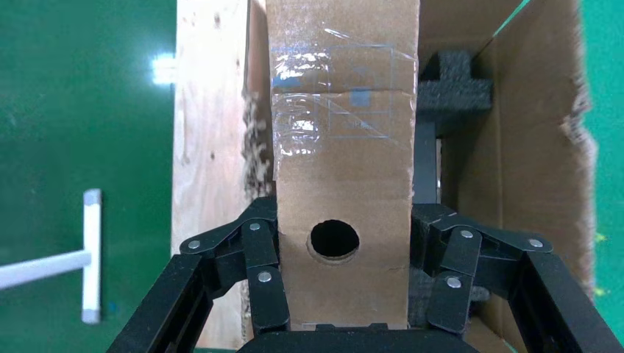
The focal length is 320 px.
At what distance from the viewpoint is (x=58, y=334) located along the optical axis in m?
0.564

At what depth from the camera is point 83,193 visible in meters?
0.546

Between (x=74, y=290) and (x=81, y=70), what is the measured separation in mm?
383

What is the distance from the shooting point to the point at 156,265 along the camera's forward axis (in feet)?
1.777

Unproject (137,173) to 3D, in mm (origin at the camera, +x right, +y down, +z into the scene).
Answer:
(-294, -11, 534)

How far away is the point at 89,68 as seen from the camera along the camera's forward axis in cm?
53.3

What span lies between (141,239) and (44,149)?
0.761 feet

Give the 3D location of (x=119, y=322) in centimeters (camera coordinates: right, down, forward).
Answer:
(-33.6, 24.8, 55.3)

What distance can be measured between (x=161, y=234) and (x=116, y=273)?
0.110 metres

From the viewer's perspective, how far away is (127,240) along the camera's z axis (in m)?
0.543

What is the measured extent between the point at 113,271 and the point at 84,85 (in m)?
0.321

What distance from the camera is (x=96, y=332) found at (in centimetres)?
55.8

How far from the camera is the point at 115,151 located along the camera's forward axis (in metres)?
0.536

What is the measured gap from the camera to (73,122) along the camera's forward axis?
541 mm
